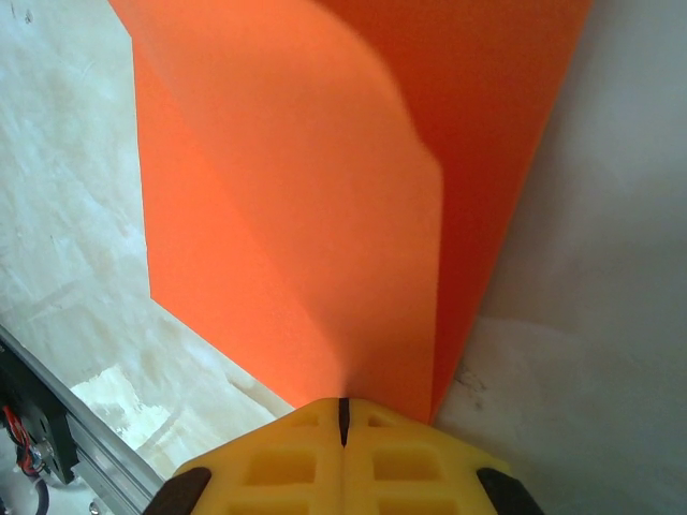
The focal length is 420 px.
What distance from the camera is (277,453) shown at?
0.230 ft

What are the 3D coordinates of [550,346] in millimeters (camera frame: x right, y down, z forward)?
(31, 13, 63)

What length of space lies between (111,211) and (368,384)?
99mm

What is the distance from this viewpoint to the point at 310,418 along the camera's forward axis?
0.080m

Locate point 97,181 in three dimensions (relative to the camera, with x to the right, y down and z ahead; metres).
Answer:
(-0.077, -0.025, 0.131)

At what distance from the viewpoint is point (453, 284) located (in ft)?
0.219

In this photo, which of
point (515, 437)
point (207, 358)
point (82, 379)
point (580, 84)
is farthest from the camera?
point (82, 379)

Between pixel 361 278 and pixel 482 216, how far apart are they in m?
0.025

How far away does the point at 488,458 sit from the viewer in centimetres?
6.6

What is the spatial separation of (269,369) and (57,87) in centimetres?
10.7

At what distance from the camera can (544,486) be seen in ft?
0.233

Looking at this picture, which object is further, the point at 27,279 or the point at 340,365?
the point at 27,279

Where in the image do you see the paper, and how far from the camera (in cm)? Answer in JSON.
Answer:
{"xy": [290, 215], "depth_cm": 8.3}

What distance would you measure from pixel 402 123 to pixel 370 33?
1.3 cm

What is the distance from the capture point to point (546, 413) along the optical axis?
6.6 centimetres

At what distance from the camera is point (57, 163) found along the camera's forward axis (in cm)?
14.4

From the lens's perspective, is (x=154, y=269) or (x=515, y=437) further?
(x=154, y=269)

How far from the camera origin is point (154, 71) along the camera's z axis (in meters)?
0.095
